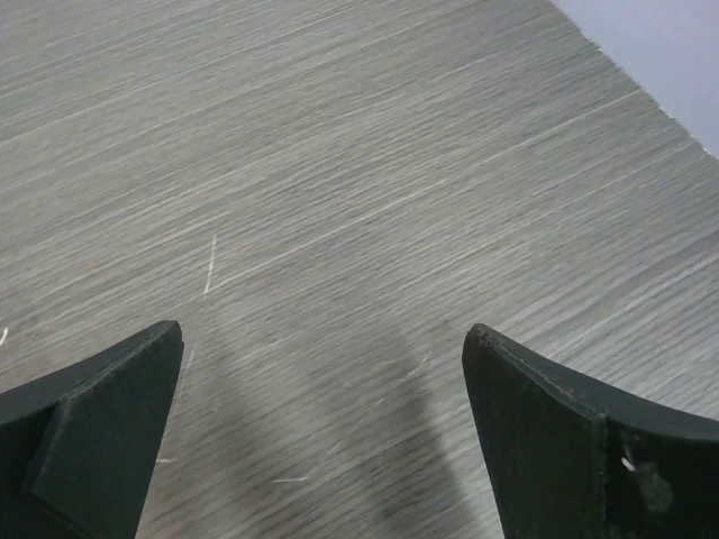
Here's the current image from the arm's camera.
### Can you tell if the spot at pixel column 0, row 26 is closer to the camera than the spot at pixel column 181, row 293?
Nope.

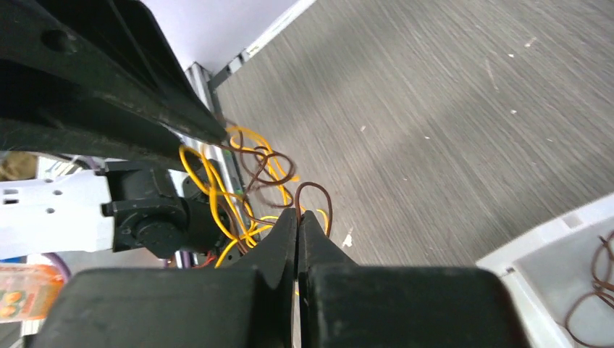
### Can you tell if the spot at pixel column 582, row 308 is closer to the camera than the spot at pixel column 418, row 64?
Yep.

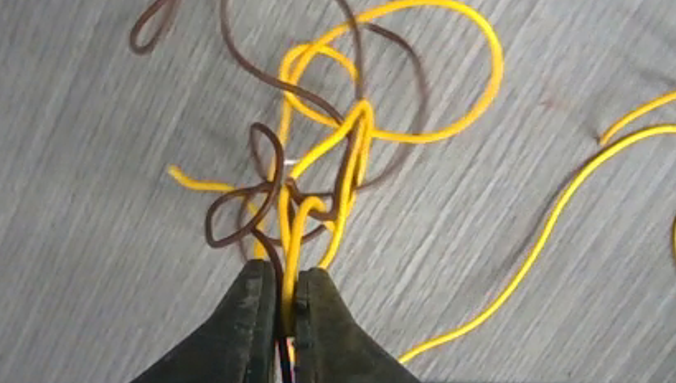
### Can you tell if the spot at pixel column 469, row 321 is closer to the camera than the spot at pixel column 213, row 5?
Nope.

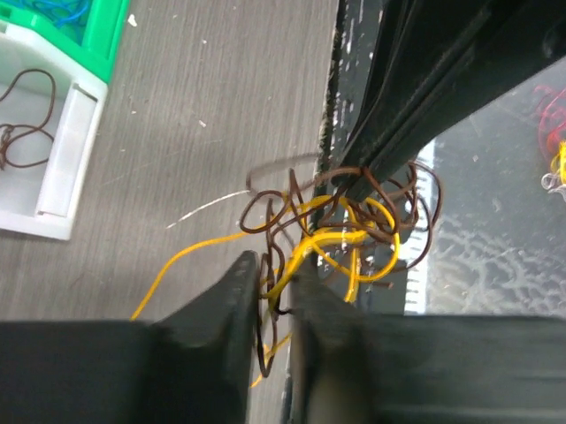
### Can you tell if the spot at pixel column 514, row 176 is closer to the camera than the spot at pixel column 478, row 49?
Nope.

